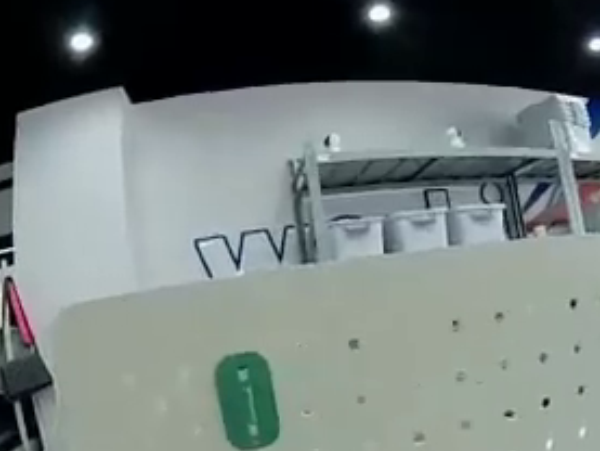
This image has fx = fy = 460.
Prompt: Not the pixel distance, the real one: how far is the spot at x=107, y=224 from the spot at x=575, y=239 in feet? No need to be exact. Say it as you would aloud.
Response: Eight feet

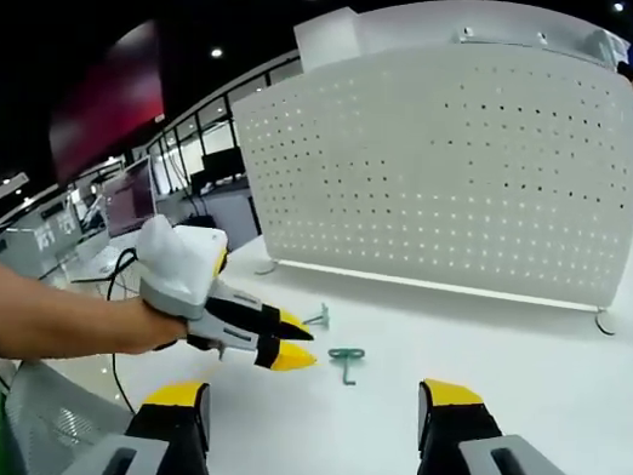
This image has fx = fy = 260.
Prompt: Not the pixel distance, the real one: how far is the spot at x=246, y=125 from the spot at x=433, y=167 in feet? No need to be exact. Say it as you would aloud.
Response: One foot

